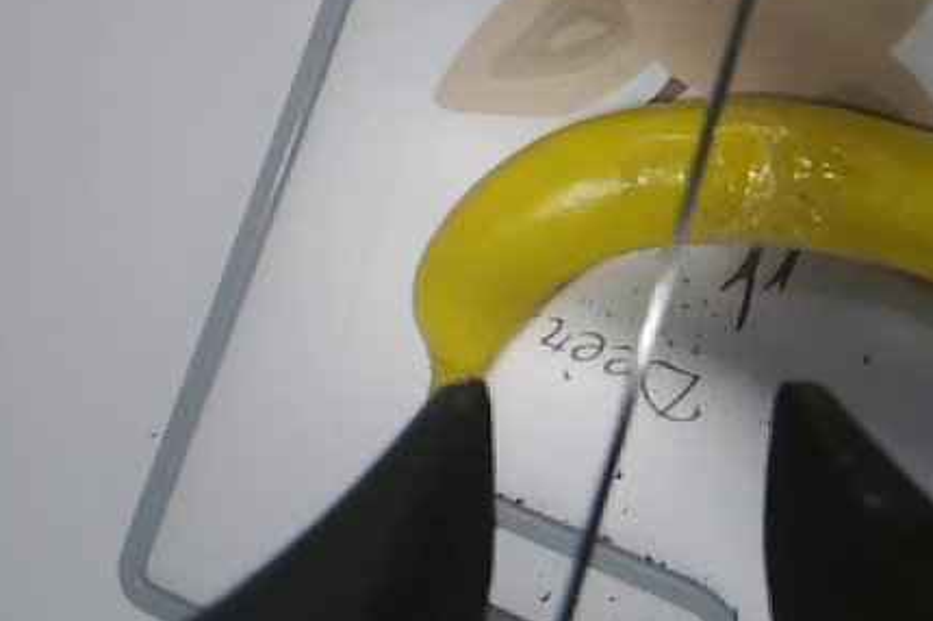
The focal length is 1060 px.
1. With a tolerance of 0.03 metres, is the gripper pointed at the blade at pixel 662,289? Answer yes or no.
No.
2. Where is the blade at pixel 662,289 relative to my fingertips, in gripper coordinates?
Right 0.013 metres, down 0.061 metres, forward 0.160 metres.
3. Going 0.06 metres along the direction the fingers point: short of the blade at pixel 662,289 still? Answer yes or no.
Yes.
